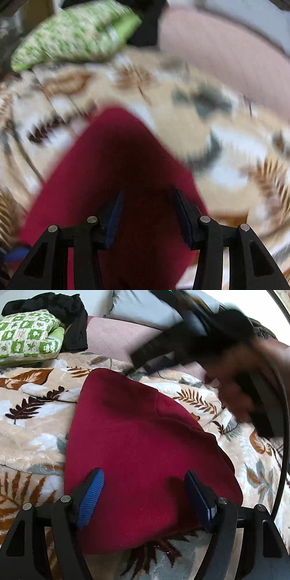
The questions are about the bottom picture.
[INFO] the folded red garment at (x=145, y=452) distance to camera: 149 mm
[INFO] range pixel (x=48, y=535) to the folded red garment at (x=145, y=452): 131 mm
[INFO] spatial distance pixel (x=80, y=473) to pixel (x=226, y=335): 174 mm
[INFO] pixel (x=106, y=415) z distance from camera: 178 mm
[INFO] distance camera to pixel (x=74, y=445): 136 mm
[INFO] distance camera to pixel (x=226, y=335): 83 mm
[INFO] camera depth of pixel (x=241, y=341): 77 mm
